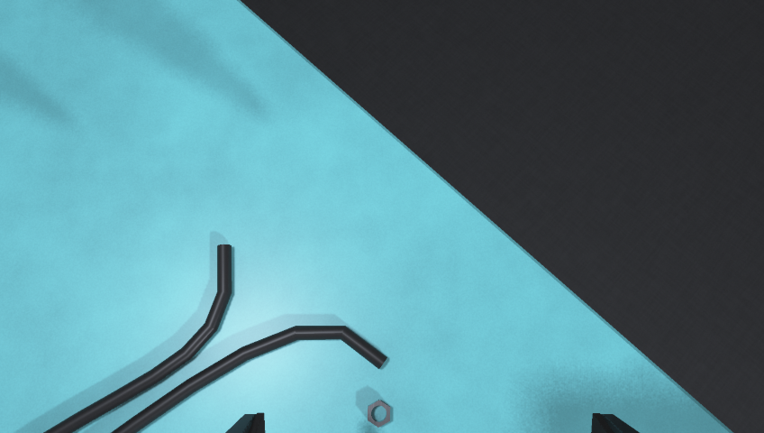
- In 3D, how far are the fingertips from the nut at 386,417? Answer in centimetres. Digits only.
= 9.8
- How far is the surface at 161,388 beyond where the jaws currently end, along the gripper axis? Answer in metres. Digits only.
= 0.091
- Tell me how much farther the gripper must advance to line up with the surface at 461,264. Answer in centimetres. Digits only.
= 12.0
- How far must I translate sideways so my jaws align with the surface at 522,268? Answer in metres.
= 0.053 to the right
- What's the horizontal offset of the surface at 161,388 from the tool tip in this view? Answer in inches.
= 4.3 to the left
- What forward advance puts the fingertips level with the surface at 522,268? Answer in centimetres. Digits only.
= 12.0
